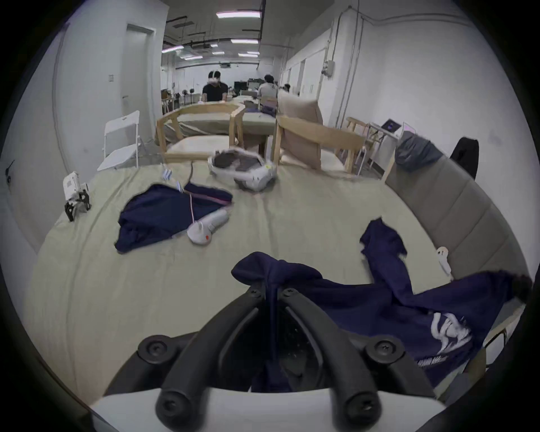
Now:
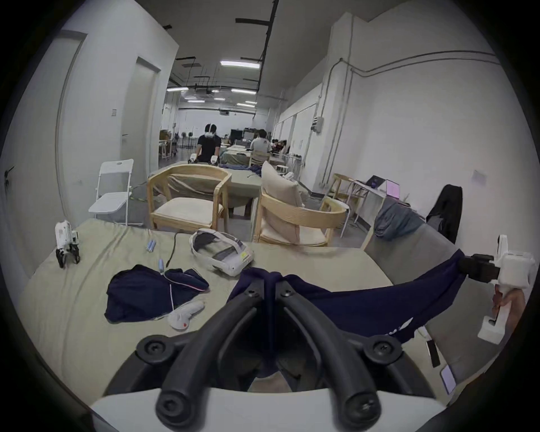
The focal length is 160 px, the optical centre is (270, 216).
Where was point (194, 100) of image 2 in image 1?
[192, 57]
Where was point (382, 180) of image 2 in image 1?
[398, 126]
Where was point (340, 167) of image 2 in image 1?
[354, 111]
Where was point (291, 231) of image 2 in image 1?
[312, 152]
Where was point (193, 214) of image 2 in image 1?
[208, 147]
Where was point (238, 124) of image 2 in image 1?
[242, 75]
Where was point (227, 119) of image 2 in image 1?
[229, 72]
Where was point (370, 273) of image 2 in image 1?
[393, 201]
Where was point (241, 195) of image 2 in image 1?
[254, 133]
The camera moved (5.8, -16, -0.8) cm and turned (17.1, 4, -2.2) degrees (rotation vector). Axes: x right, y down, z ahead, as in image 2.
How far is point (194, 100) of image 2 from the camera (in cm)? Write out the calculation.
Same point in image 1: (192, 57)
Lens distortion: too large to triangulate
Depth by eye ≈ 499.6 cm
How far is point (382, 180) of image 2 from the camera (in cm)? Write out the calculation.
Same point in image 1: (398, 126)
Lens distortion: too large to triangulate
Depth by eye ≈ 187.1 cm
